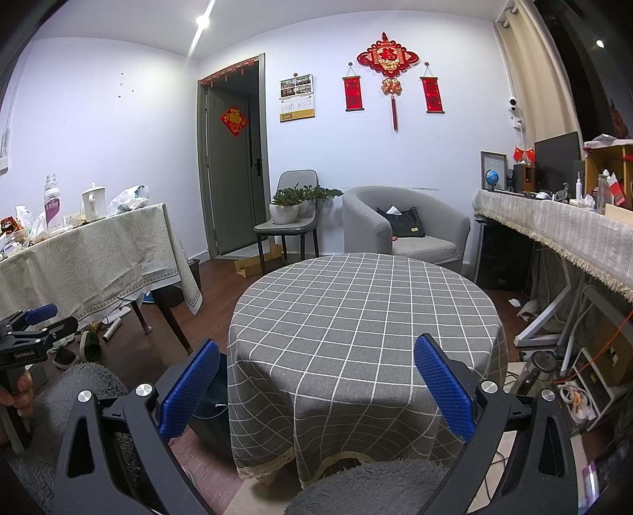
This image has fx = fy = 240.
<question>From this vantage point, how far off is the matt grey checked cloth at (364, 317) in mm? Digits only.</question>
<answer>376</answer>
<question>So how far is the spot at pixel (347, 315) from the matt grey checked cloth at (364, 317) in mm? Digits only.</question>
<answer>28</answer>
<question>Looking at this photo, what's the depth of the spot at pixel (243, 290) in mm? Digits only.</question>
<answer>1760</answer>
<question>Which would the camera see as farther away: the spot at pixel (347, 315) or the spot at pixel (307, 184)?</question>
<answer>spot at pixel (307, 184)</answer>
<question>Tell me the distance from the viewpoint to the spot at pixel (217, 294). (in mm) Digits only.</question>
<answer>1708</answer>
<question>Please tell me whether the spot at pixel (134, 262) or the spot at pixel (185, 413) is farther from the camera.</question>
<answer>spot at pixel (134, 262)</answer>
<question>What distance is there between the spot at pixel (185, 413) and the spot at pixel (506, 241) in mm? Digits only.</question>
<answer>1872</answer>
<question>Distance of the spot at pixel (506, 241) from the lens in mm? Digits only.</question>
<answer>1309</answer>
